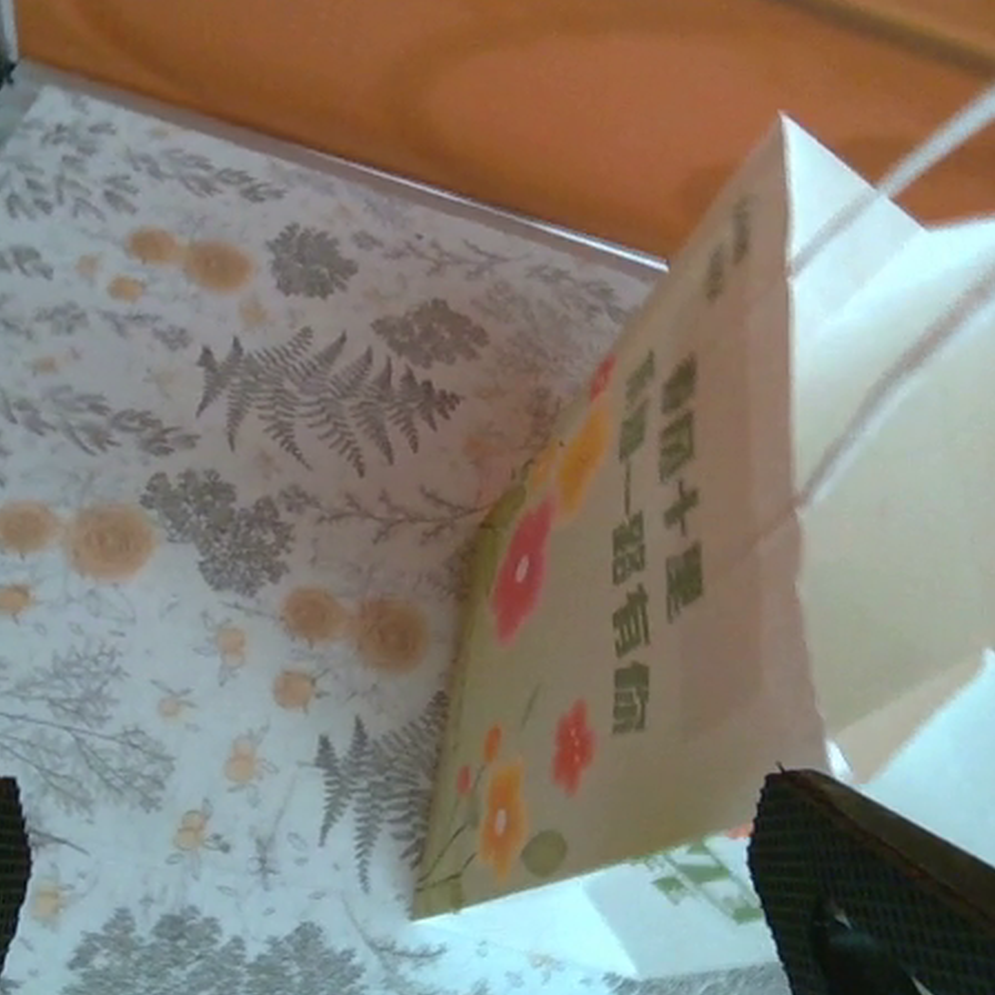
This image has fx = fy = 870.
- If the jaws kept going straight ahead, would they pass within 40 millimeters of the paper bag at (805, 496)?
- No
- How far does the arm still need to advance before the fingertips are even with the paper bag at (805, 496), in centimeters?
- Approx. 9.9 centimeters.
